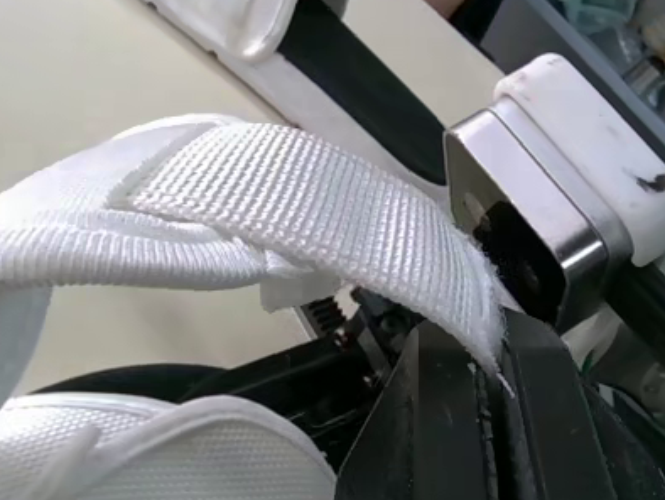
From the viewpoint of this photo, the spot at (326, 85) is 32 cm away.
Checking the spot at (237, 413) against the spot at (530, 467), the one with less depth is the spot at (530, 467).
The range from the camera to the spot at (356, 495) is 6 cm.
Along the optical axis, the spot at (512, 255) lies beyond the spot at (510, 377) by 6 cm.
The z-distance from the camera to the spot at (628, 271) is 12 cm.
